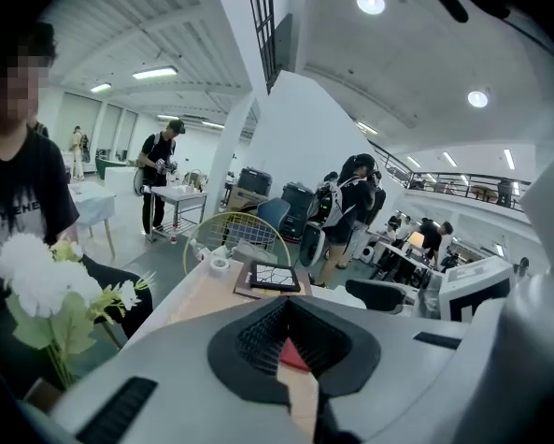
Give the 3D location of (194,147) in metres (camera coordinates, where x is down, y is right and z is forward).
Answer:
(-2.491, -2.745, 4.083)

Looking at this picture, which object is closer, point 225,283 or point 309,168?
point 225,283

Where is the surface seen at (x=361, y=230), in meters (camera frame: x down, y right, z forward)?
(0.126, 1.328, 2.010)

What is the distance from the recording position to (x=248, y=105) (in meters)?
1.965

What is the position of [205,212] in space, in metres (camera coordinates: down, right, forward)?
(-0.164, -1.216, 2.261)

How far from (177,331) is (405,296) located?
22.2cm

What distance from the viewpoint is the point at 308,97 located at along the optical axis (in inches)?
96.11

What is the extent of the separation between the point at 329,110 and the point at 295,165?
150.2 cm

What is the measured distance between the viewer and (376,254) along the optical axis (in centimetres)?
263.4

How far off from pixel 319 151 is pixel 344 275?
7.961 feet

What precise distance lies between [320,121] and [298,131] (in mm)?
547

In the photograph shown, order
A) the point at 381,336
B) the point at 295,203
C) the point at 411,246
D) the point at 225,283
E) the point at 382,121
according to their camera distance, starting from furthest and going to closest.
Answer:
1. the point at 382,121
2. the point at 295,203
3. the point at 411,246
4. the point at 225,283
5. the point at 381,336

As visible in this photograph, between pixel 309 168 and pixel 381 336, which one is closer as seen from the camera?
pixel 381 336

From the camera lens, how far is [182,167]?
13.808ft

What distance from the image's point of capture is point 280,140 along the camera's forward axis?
265.0 cm

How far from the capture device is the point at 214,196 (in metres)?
2.222

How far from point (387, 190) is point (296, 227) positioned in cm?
284.8

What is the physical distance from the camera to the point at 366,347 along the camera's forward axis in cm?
4.0

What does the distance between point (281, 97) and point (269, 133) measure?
879 millimetres

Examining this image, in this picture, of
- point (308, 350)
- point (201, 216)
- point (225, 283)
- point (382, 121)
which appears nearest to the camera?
point (308, 350)

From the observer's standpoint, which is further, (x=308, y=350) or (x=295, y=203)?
(x=295, y=203)

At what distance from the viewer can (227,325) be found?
62 mm

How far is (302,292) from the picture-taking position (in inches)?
15.63
